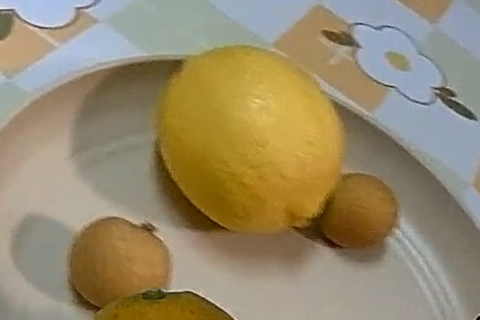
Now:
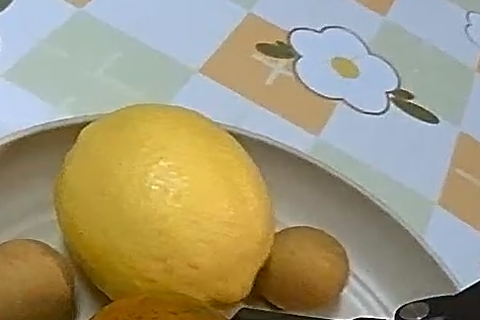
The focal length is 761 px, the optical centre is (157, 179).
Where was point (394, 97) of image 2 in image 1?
[439, 93]
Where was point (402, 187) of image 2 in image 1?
[442, 167]
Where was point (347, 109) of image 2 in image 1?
[398, 96]
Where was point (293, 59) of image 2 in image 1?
[353, 47]
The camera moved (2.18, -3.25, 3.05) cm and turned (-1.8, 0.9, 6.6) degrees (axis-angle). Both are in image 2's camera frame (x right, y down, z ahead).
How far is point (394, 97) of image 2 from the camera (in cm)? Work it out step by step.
In image 1: (439, 93)
Lens distortion: too large to triangulate
Estimated depth: about 32.7 cm
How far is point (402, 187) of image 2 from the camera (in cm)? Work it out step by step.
In image 1: (442, 167)
Lens distortion: too large to triangulate
Estimated depth: about 29.1 cm
